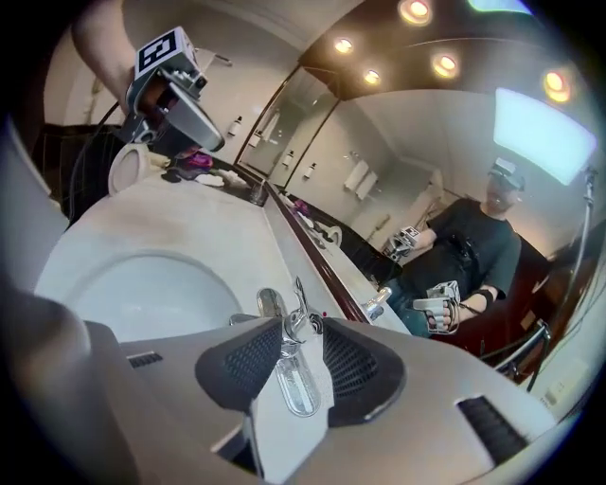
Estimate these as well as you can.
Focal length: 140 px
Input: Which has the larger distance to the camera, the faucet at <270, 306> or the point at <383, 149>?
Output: The point at <383, 149>.
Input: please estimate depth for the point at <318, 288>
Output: Roughly 332 millimeters.
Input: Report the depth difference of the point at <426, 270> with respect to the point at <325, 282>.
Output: Roughly 281 millimeters.
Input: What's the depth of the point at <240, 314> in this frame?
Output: Roughly 164 millimeters.
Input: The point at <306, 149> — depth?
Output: Roughly 1226 millimeters.
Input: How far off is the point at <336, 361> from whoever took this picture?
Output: Roughly 77 millimeters.
